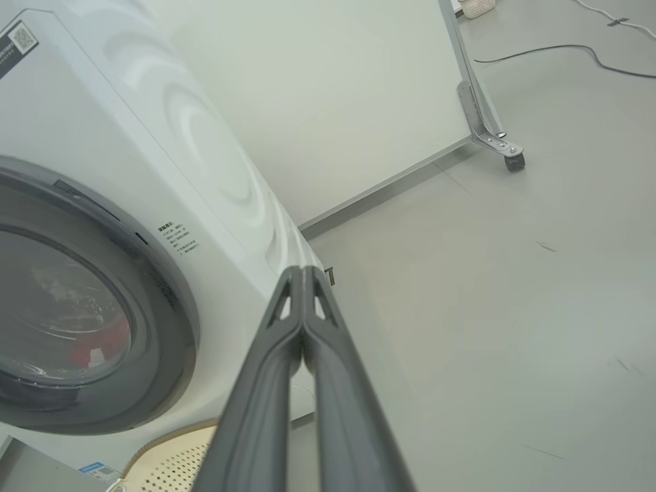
The nearer to the camera, of pixel (x=178, y=322) and pixel (x=80, y=180), is pixel (x=80, y=180).
The distance from the camera to pixel (x=158, y=65) is 51.4 cm.
Of pixel (x=374, y=109) and pixel (x=633, y=180), the one with the larger depth is pixel (x=374, y=109).
In this image, the depth of pixel (x=450, y=93) is roughly 96.0 cm.
